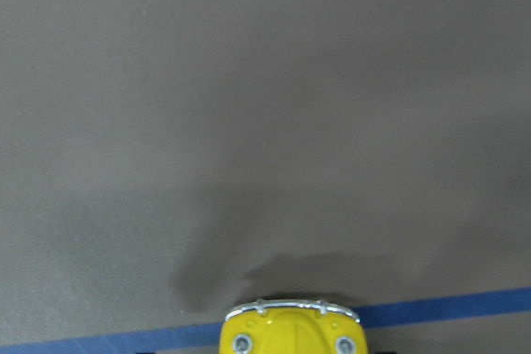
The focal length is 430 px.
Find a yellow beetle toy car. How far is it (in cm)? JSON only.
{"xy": [263, 326], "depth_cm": 13.5}
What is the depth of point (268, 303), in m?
0.141
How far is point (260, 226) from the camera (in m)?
0.145
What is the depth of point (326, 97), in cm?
12.9
